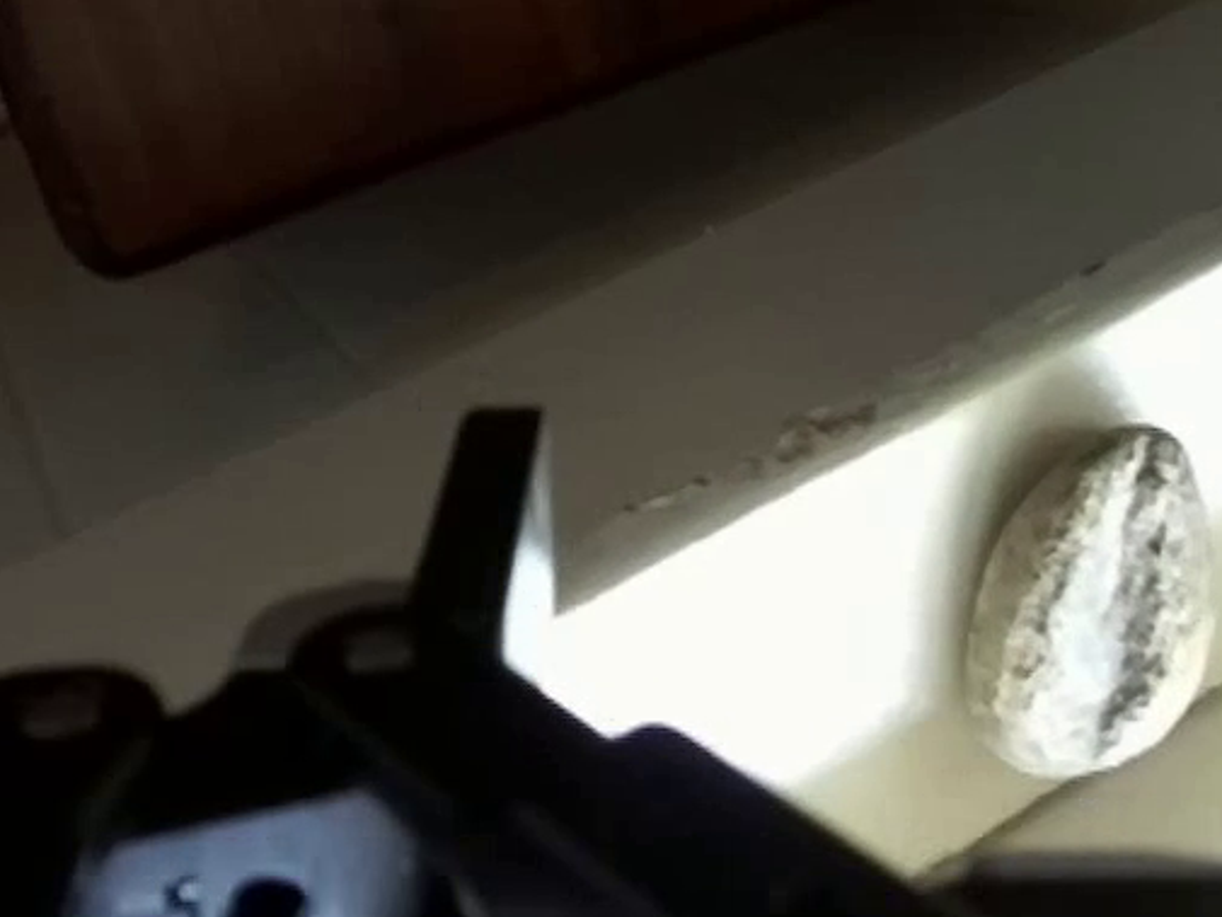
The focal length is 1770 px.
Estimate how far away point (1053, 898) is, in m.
0.094
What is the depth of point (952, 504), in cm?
28.7
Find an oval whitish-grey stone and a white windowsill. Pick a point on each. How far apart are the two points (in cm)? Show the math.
Oval whitish-grey stone: pixel (1092, 603), depth ≈ 27.2 cm
White windowsill: pixel (811, 625), depth ≈ 28.1 cm
Offset in the image plane ≈ 4.3 cm
Depth offset = 28.1 - 27.2 = 0.9 cm
Straight-line distance = sqrt(offset in the image plane^2 + depth offset^2) = sqrt(4.3^2 + 0.9^2) = 4.4 cm
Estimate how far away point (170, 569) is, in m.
0.348
